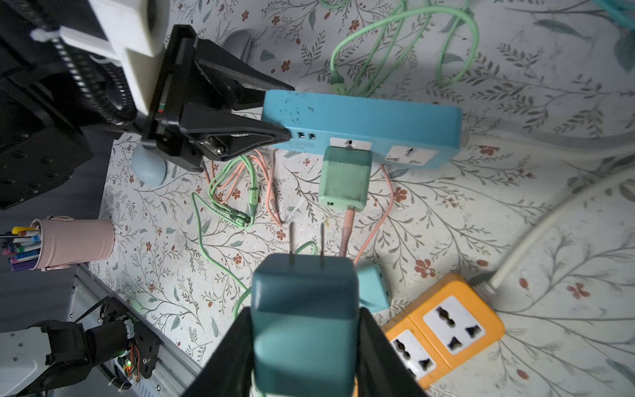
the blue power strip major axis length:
145 millimetres
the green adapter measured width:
37 millimetres
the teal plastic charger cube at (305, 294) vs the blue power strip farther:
The blue power strip
